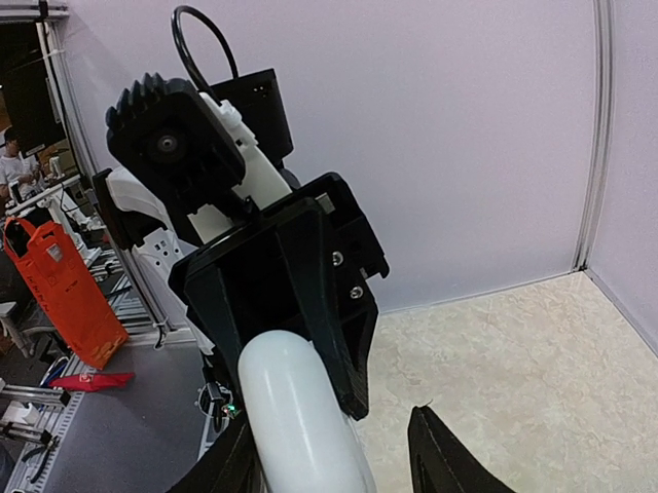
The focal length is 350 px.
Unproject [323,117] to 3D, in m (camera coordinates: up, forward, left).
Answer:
(0.209, 0.550, 0.011)

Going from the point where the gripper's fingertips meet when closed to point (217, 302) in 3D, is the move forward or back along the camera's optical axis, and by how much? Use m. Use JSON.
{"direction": "forward", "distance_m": 0.037}

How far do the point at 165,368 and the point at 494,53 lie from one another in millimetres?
876

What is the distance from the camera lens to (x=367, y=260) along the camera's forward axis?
17.8 centimetres

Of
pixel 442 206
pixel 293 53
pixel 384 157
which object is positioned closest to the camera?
pixel 293 53

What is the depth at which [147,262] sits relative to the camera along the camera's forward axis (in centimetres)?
44.8

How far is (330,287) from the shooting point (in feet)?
0.398

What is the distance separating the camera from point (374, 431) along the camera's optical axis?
47.8 centimetres

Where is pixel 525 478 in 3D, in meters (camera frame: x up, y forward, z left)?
(-0.318, 0.354, -0.267)

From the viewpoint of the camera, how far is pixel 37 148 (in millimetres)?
581

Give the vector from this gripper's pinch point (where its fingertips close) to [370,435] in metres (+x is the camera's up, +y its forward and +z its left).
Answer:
(-0.235, 0.381, -0.060)

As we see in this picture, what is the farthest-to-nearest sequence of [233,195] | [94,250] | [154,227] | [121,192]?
[94,250]
[154,227]
[121,192]
[233,195]

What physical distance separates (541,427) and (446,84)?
0.569m

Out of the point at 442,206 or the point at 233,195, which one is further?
the point at 442,206

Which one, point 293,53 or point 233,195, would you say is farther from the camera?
point 293,53

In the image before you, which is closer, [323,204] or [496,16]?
[323,204]

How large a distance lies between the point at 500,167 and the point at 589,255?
0.362 metres

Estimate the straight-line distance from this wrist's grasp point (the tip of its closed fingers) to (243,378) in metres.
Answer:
0.030

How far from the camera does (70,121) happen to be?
0.493 meters

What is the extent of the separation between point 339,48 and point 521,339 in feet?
1.949

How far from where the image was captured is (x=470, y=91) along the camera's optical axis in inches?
20.94

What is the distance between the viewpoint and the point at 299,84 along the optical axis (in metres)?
0.520

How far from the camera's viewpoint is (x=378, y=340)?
2.115 feet

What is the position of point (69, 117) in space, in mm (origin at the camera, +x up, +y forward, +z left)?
(233, 488, 476)

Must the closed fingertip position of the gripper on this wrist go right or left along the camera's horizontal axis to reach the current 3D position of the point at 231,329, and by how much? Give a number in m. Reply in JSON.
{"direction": "left", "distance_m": 0.037}

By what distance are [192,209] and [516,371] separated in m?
0.578

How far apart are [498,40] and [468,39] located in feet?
0.191
